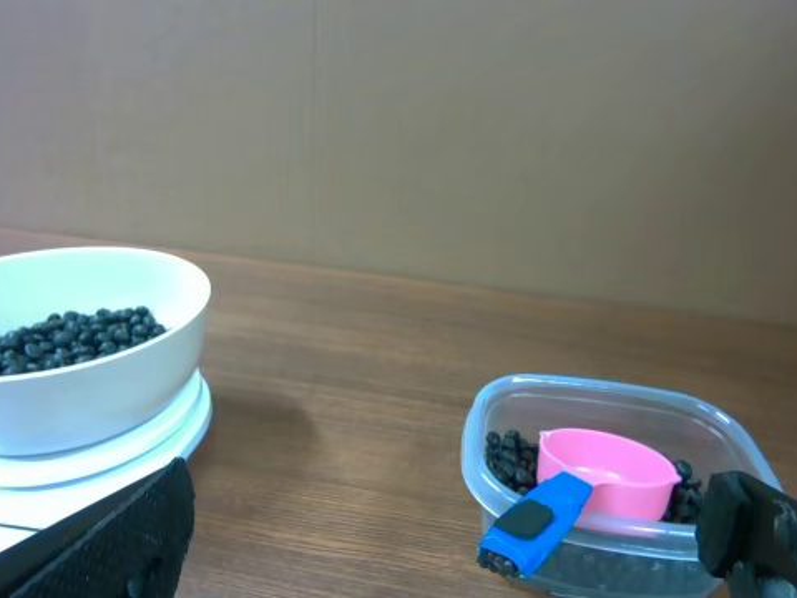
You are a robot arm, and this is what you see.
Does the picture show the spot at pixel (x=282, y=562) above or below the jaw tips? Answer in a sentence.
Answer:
The spot at pixel (x=282, y=562) appears below the jaw tips in the picture.
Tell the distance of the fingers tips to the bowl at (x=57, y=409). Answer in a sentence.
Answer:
The gap from the gripper tips to the bowl at (x=57, y=409) is around 0.256 metres.
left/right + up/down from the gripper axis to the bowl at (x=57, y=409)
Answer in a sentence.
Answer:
The sideways and vertical offset from the gripper's axis to the bowl at (x=57, y=409) is 0.196 metres to the left and 0.086 metres down.
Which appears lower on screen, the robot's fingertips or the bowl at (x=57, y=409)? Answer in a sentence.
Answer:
The robot's fingertips are lower in the 2D image.
